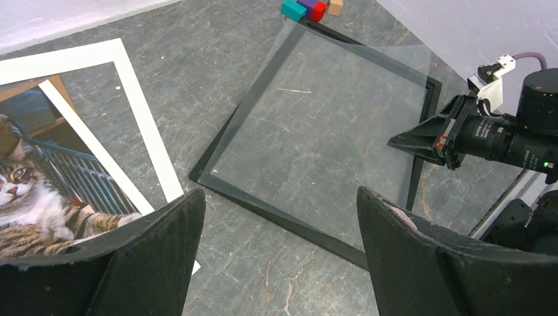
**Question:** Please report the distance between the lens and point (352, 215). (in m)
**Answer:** 0.455

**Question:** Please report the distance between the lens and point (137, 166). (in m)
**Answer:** 0.427

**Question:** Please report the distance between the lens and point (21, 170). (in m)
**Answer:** 0.394

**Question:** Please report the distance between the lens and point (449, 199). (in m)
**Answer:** 0.500

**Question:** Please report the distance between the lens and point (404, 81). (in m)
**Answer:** 0.609

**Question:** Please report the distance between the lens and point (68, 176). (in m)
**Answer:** 0.402

